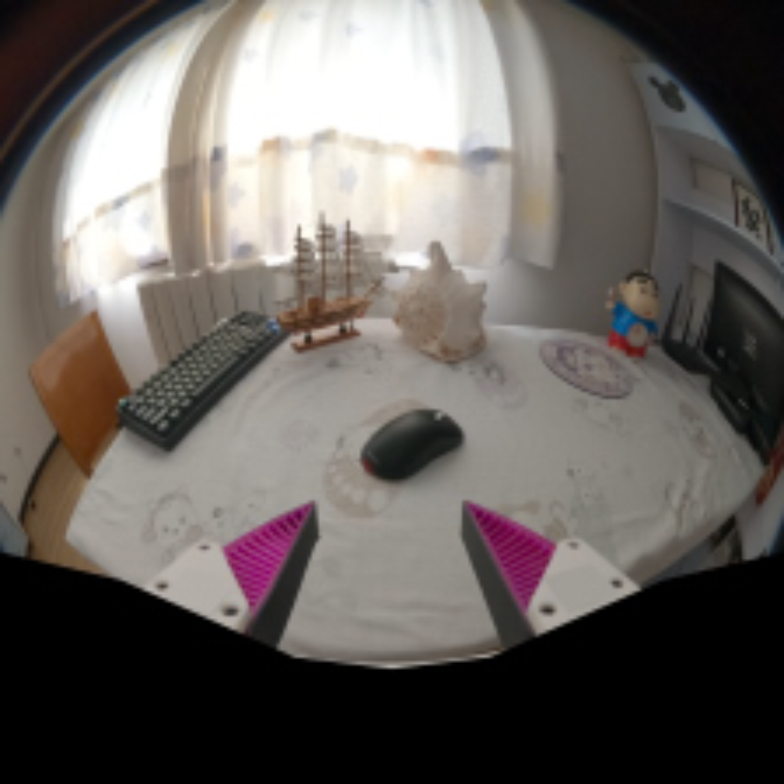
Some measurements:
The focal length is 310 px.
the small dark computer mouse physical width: 5 centimetres.
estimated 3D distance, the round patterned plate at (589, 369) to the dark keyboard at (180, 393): 72 centimetres.
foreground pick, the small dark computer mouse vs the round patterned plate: The small dark computer mouse.
